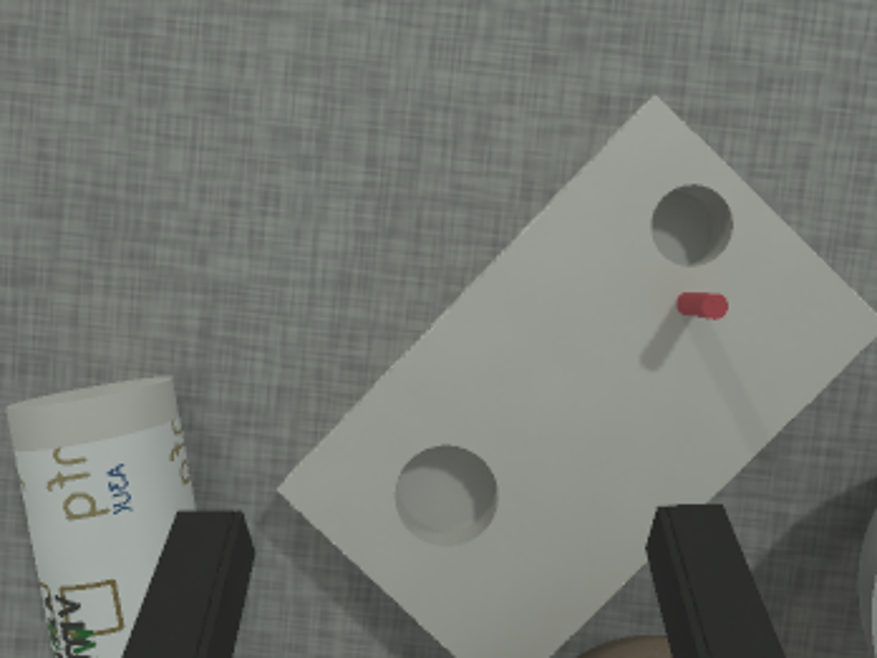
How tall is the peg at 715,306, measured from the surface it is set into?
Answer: About 3 centimetres.
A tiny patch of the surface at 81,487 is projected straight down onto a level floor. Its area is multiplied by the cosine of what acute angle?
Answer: About 10 deg.
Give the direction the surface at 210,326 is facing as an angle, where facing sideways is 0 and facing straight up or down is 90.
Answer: About 90 deg.
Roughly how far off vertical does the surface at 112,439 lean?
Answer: About 55 deg.
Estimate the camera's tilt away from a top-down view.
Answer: About 4 deg.
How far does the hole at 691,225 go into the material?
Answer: About 2 centimetres.
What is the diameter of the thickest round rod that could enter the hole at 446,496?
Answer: About 4 centimetres.
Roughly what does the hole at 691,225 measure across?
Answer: About 3 centimetres.
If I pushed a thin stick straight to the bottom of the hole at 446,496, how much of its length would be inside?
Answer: About 2 centimetres.
